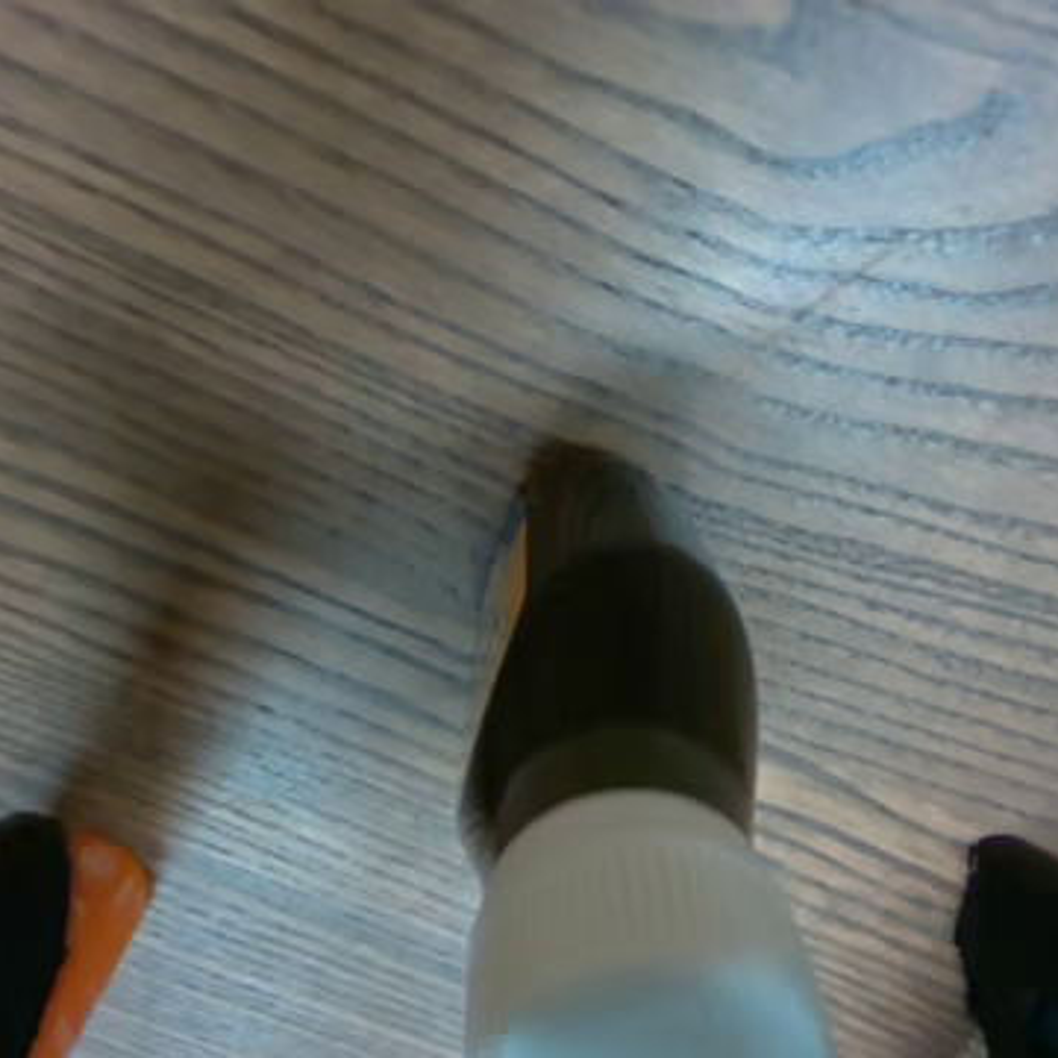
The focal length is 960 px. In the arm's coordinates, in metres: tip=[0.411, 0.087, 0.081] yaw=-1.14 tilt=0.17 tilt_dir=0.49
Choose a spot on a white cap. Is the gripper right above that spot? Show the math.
White cap: at (636, 930)
Spot straight below the gripper: (504, 869)
Error right in the picture: about 0.010 m
Error up in the picture: about 0.010 m (measured parallel to the ground, though from here the point appears below the landing spot)
Picture right, in the arm's axes = (cos(yaw), sin(yaw)) = (cos(-1.14), sin(-1.14)) = (0.418, -0.909)
Picture up, in the arm's axes = (-sin(yaw), cos(yaw)) = (0.909, 0.418)
Move = error right * picture right + error up * picture up = 0.010 * (0.418, -0.909) + 0.010 * (0.909, 0.418) = (0.013, -0.005) m
Target = tip + move = (0.411, 0.087) + (0.013, -0.005) = (0.424, 0.082) m
Length of the move = sqrt(0.013^2 + (-0.005)^2) = 0.014 m
Lined up (within 0.02 m)? 0.014 < 0.02, so yes
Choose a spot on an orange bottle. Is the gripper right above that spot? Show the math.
Orange bottle: at (101, 912)
Spot straight below the gripper: (504, 869)
Error right in the picture: about -0.080 m
Error up in the picture: about -0.066 m
Picture right, in the arm's axes = (cos(yaw), sin(yaw)) = (cos(-1.14), sin(-1.14)) = (0.418, -0.909)
Picture up, in the arm's axes = (-sin(yaw), cos(yaw)) = (0.909, 0.418)
Move = error right * picture right + error up * picture up = -0.080 * (0.418, -0.909) + (-0.066) * (0.909, 0.418) = (-0.093, 0.045) m
Target = tip + move = (0.411, 0.087) + (-0.093, 0.045) = (0.318, 0.132) m
Length of the move = sqrt((-0.093)^2 + 0.045^2) = 0.103 m
Lined up (within 0.02 m)? 0.103 >= 0.02, so no
